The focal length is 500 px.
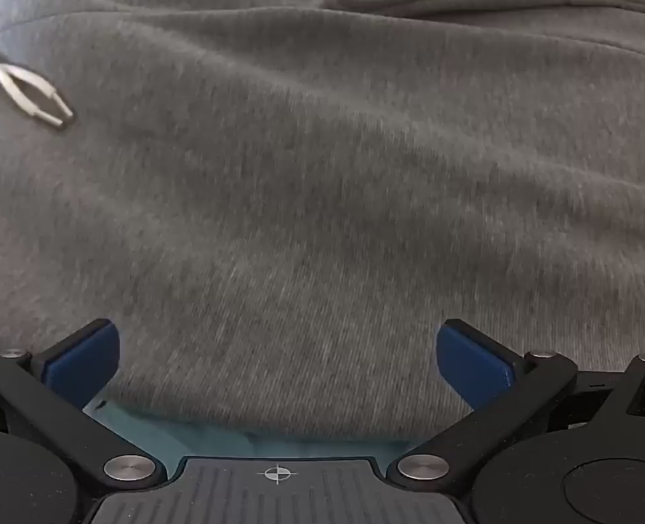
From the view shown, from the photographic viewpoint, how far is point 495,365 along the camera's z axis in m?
0.103

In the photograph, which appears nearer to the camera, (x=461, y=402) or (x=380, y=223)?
(x=461, y=402)

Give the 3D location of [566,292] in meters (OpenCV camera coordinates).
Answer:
(0.086, 0.013, 0.162)

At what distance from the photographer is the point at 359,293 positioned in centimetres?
17.1

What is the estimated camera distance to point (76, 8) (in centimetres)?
23.9

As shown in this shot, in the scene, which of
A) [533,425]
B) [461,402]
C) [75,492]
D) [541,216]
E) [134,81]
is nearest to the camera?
[75,492]

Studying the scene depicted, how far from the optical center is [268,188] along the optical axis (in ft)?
0.607

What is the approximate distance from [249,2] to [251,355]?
182 mm

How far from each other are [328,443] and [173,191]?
0.108m

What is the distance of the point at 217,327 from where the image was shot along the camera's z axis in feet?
0.527

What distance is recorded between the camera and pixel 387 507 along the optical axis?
0.197 ft

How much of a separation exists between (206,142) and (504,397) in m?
0.152

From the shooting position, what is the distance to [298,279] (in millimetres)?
172

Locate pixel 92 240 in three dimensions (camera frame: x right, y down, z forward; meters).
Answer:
(-0.084, -0.006, 0.170)

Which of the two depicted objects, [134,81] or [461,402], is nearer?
[461,402]

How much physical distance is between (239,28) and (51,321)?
15.7 cm

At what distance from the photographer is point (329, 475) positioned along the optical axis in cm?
6.6

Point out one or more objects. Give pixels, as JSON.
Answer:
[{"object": "grey pants", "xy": [308, 135]}]
